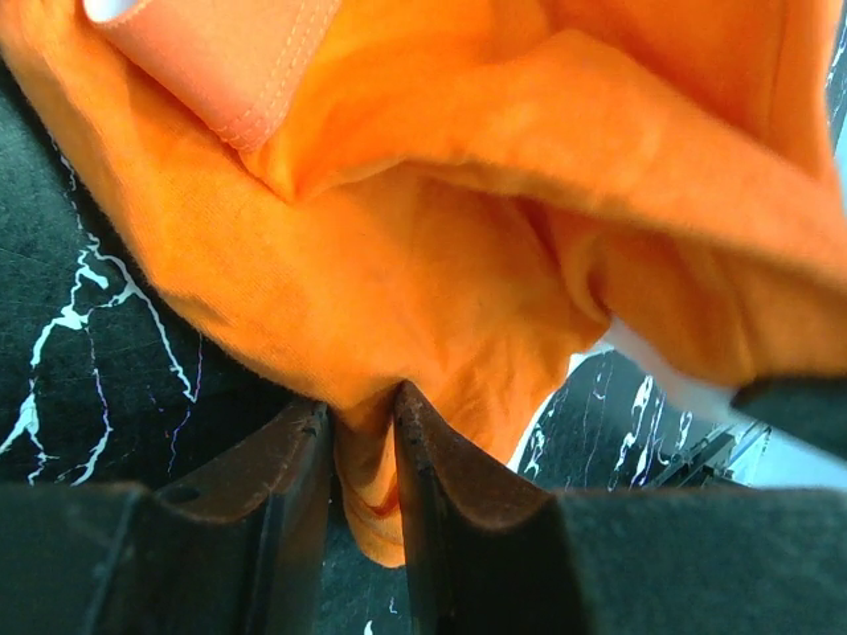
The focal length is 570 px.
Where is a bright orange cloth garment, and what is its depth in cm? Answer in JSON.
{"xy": [539, 168], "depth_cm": 10.7}
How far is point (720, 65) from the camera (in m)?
0.109
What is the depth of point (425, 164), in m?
0.117
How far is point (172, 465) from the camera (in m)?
0.126
